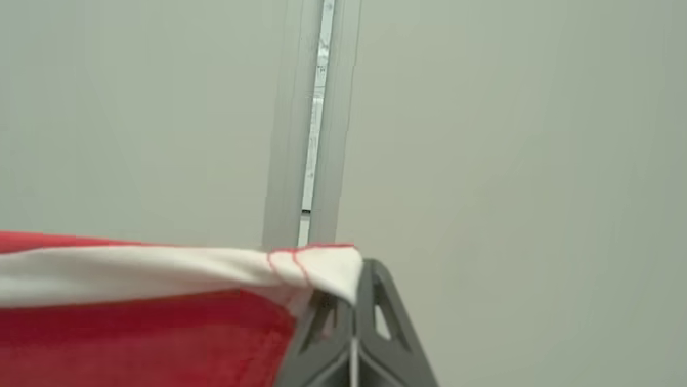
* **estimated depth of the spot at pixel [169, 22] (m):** 0.52
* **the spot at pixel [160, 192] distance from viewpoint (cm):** 51
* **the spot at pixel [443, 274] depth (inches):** 18
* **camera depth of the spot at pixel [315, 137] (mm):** 493
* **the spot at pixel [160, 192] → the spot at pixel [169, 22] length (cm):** 17
